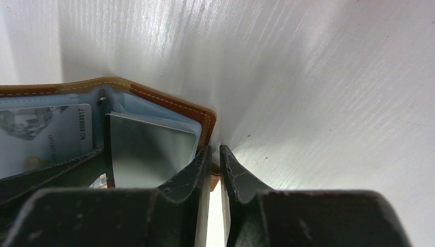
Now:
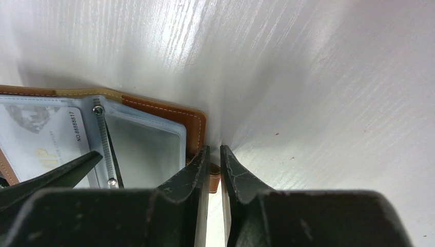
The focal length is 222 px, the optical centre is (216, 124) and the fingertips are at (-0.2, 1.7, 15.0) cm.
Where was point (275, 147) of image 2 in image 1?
[272, 145]
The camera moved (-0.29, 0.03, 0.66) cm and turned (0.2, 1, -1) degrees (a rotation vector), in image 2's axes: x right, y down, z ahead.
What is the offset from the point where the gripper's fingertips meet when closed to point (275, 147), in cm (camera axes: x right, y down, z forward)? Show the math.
Same point in image 1: (272, 145)
Lens distortion: small
Corrected for the turn = (272, 145) rotated by (-0.2, -1, 1) degrees = (268, 147)
Disparity in x = 268 - 275 = -7 px, too small to triangulate
Depth by eye ≈ 13.9 cm
Right of the camera = (x - centre x) · depth / focal length = (275 - 216) · 13.9 / 222 = 3.7 cm
Down from the camera = (y - centre y) · depth / focal length = (147 - 124) · 13.9 / 222 = 1.4 cm
Offset = (right, down, depth) - fingertips = (3.7, 1.4, 13.9) - (-0.2, 1.7, 15.0) = (3.9, -0.3, -1.1) cm
Would closing now pinch that exact spot? maybe
